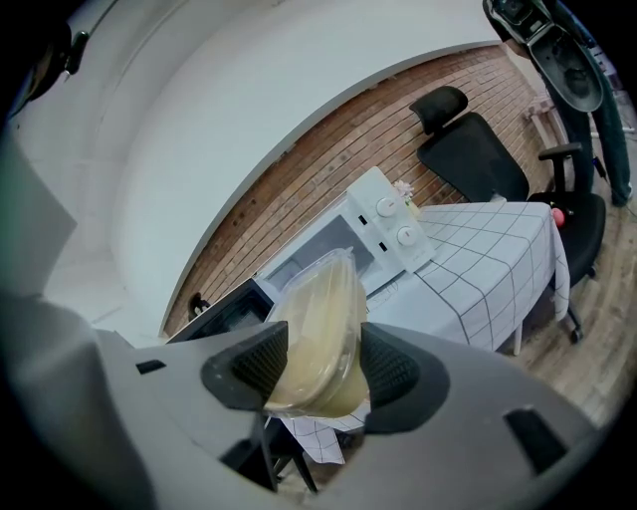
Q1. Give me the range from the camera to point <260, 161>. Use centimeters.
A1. 63.2

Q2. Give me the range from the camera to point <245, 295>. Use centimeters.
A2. 34.7

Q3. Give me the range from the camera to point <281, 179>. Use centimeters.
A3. 77.2

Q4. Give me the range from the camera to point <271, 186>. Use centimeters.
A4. 78.9

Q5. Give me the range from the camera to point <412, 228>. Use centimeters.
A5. 27.9

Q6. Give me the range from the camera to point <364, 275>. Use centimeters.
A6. 39.5

